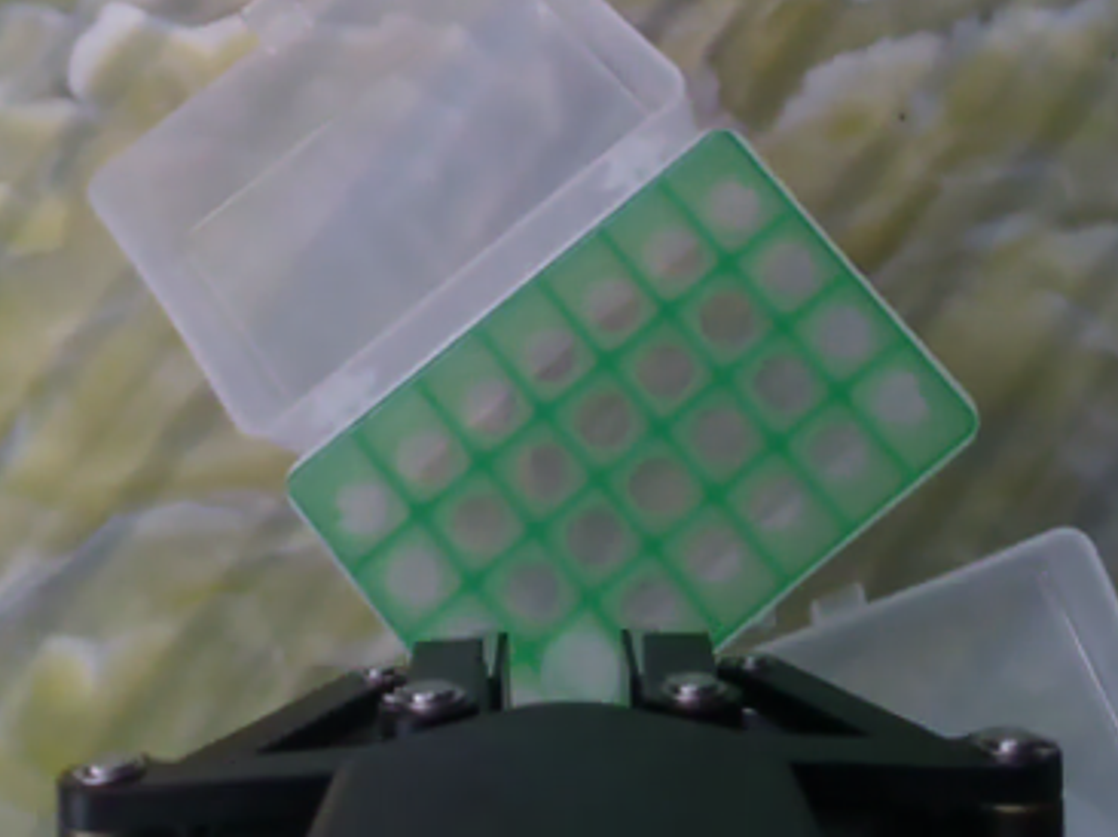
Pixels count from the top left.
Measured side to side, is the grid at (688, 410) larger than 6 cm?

Yep

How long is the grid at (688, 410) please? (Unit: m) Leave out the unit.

0.122

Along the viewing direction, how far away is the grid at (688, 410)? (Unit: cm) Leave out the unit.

28.9

